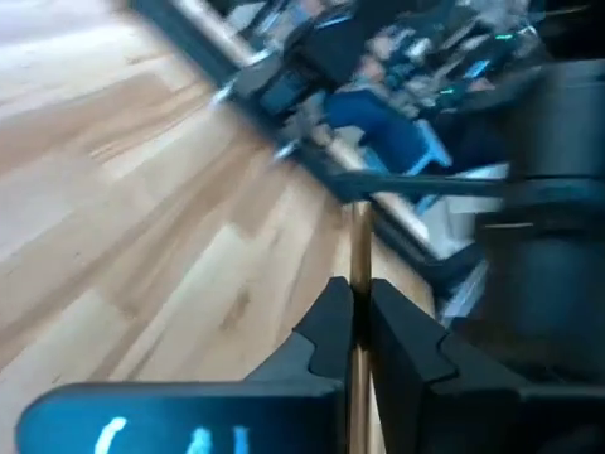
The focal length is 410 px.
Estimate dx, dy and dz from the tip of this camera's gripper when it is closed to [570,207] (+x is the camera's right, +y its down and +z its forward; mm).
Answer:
(80, -27, 32)

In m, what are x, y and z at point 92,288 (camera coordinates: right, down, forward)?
(-0.139, 0.041, 0.279)

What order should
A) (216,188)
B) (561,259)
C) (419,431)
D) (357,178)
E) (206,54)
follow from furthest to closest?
(357,178)
(206,54)
(216,188)
(561,259)
(419,431)

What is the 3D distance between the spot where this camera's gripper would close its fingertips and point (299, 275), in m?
0.339

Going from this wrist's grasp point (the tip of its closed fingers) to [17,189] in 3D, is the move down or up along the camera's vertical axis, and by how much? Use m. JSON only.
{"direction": "up", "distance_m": 0.045}

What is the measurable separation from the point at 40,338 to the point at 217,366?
117mm

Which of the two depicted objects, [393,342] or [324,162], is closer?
[393,342]

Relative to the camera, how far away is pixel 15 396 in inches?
8.54

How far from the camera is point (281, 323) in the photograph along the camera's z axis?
15.06 inches

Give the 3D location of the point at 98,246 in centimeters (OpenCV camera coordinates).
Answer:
(-14.6, 1.4, 30.1)

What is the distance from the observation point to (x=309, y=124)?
2.027ft

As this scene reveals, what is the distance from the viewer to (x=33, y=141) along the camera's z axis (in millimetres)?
315

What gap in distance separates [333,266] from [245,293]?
0.159 metres

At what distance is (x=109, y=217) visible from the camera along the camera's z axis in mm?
321

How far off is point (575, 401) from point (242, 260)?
0.372m

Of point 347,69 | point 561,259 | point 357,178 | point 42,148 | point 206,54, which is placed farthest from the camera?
point 357,178

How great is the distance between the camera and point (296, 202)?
535mm

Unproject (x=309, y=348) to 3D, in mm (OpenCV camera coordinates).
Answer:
(1, 20, 68)

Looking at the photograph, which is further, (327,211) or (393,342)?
(327,211)

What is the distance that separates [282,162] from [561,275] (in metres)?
0.466

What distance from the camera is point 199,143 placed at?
46.1 cm

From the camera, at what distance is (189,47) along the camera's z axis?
0.559 m

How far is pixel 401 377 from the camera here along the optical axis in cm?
6.8

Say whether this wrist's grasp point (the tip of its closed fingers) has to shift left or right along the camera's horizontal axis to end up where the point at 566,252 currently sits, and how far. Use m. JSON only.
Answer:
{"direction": "right", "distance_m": 0.076}

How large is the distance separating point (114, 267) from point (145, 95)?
0.742 ft

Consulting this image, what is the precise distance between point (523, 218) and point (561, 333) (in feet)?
0.138

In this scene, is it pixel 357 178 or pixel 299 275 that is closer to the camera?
pixel 299 275
